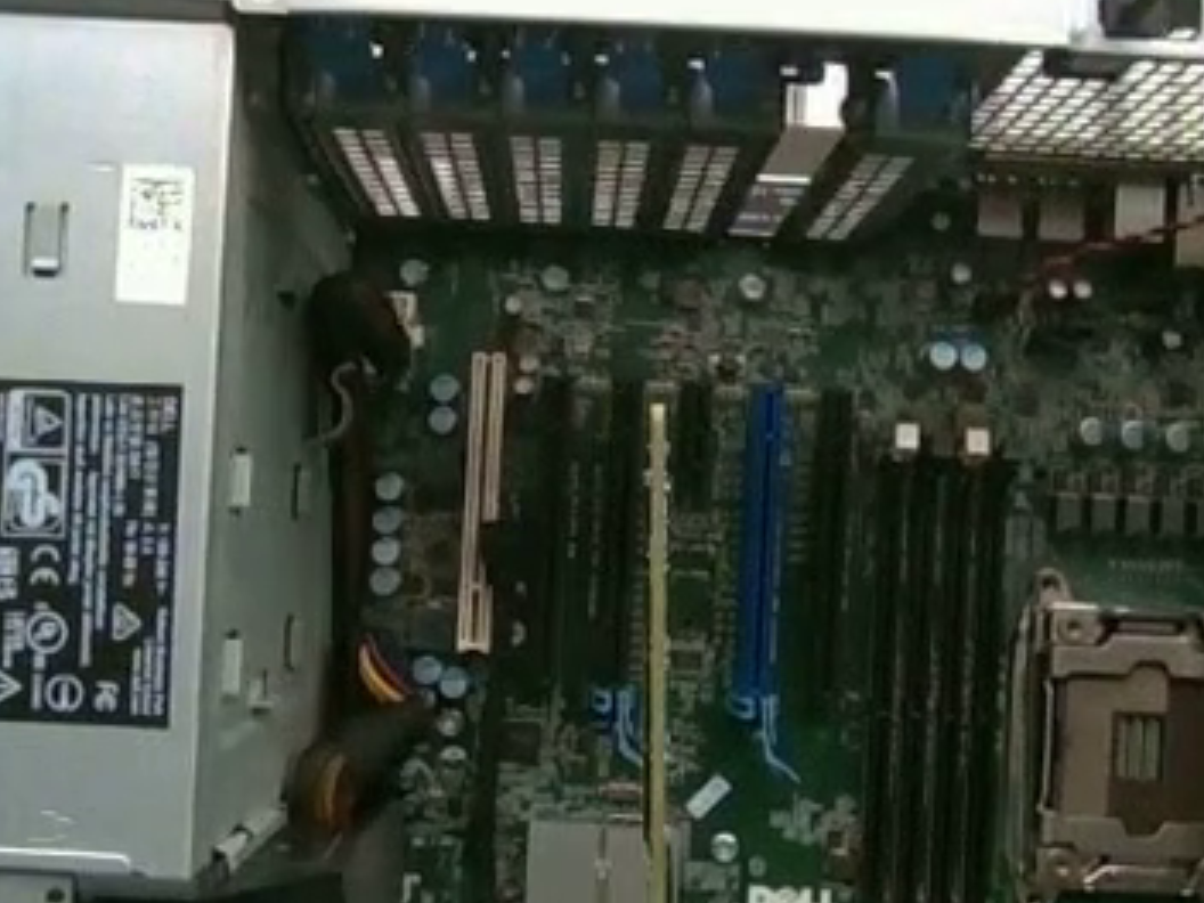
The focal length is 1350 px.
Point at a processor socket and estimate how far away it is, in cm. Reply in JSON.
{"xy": [1140, 706], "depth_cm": 39.6}
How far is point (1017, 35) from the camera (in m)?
0.251
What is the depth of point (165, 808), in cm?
25.2
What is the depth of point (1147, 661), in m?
0.396
